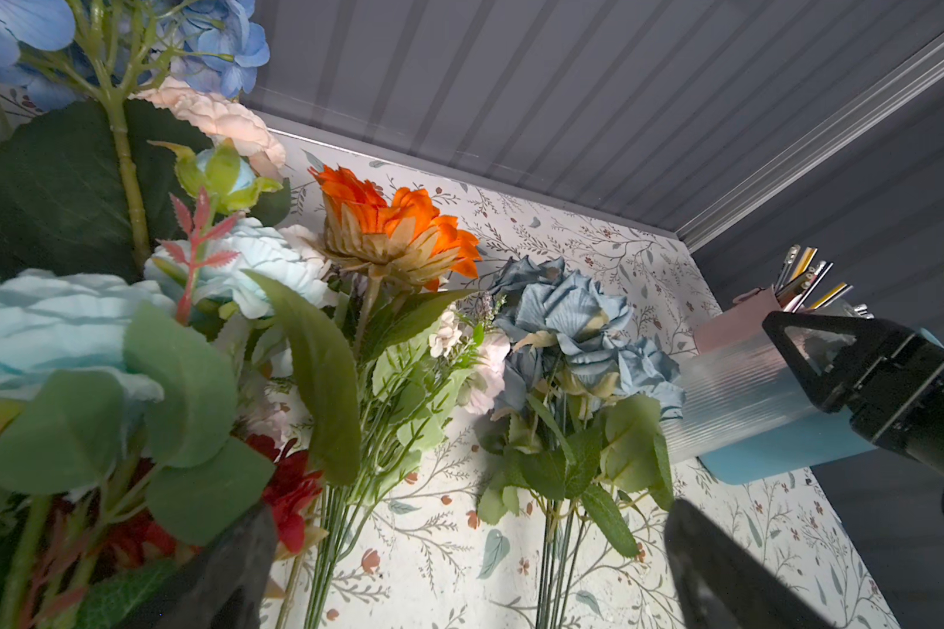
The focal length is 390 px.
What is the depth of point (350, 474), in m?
0.156
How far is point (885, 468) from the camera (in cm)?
54.2
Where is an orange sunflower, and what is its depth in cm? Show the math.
Position in the image: (403, 240)
Opposite edges: (327, 214), (477, 250)
Size in pixels = sqrt((477 - 327)**2 + (250 - 214)**2) = 154 px
True size ~ 7.8 cm
Depth = focal length * true size / size in pixels = 390 * 7.8 / 154 = 19.8 cm
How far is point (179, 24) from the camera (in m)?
0.223
